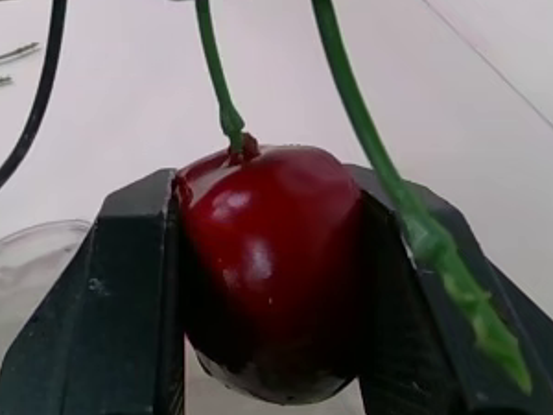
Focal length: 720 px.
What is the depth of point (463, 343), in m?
0.061
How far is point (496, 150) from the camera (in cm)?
33.0
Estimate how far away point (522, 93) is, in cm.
35.4
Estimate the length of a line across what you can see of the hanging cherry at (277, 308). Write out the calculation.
Real size ≈ 2.9 cm
Edges: (269, 149), (282, 403)
Size in the image = √((282 − 269)² + (403 − 149)²) = 254 px
